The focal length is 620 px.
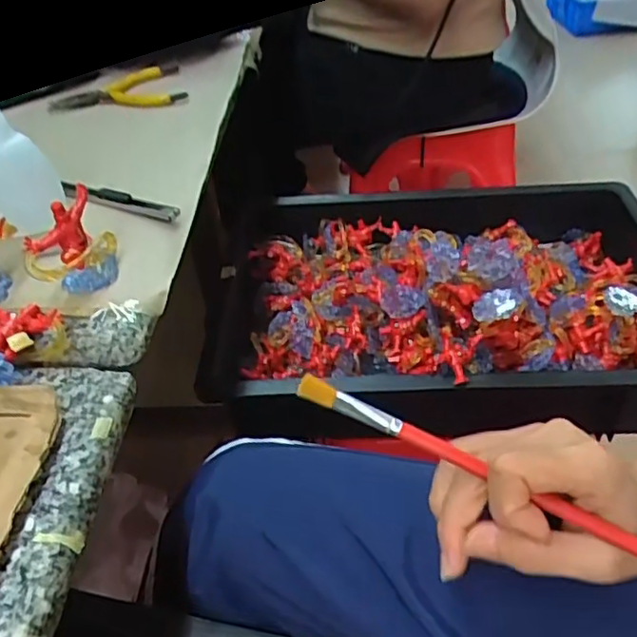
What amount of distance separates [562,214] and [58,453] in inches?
25.72

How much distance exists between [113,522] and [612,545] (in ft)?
3.152

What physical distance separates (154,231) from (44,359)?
12.0 centimetres

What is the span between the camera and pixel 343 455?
37.6 centimetres

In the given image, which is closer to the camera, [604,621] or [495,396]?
[604,621]

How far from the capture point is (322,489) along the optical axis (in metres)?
0.354

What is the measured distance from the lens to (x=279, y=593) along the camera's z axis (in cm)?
34.3

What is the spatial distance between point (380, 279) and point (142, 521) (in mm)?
699

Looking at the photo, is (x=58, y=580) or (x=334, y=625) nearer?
(x=58, y=580)

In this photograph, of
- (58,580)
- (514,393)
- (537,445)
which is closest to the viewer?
(58,580)

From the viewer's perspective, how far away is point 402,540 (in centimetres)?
32.4

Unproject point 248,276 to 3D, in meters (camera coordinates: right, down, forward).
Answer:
(-0.086, -0.052, 0.764)

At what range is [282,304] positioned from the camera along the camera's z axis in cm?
67.7

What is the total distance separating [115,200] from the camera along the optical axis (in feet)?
1.418

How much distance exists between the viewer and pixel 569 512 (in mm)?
272

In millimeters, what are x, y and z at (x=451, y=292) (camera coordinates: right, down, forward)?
(115, -23, 538)

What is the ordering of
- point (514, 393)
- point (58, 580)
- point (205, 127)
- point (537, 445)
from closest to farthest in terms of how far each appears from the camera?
point (58, 580) → point (537, 445) → point (514, 393) → point (205, 127)

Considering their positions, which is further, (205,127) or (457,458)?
(205,127)

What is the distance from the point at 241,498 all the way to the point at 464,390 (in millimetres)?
222

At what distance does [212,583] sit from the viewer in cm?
36.1

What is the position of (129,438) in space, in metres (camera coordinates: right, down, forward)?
(-0.334, 0.213, 1.096)

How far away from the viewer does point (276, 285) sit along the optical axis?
2.284 ft

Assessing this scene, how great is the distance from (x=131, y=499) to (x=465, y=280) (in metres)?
0.797
